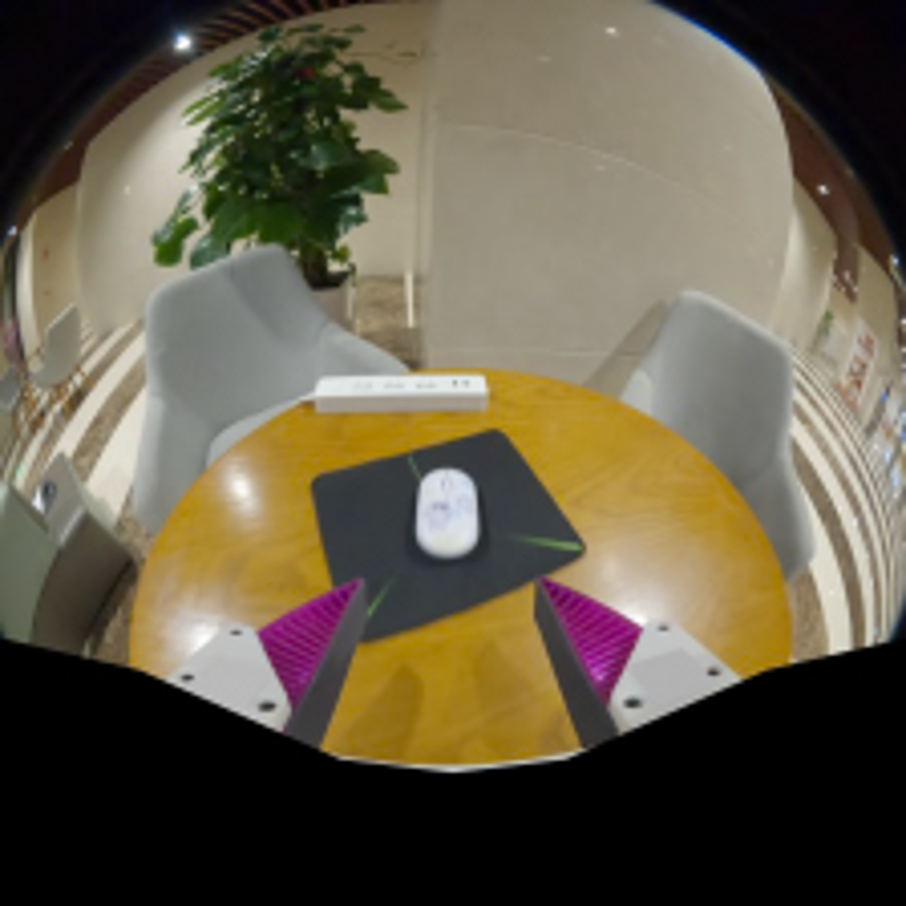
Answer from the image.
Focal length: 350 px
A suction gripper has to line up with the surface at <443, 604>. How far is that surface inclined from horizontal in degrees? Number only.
0
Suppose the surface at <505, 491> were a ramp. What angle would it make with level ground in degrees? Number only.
1
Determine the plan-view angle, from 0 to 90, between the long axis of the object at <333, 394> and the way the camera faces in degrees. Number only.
84
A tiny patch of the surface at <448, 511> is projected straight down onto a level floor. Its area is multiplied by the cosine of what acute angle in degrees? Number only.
3
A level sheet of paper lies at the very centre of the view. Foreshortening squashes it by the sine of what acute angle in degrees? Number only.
46
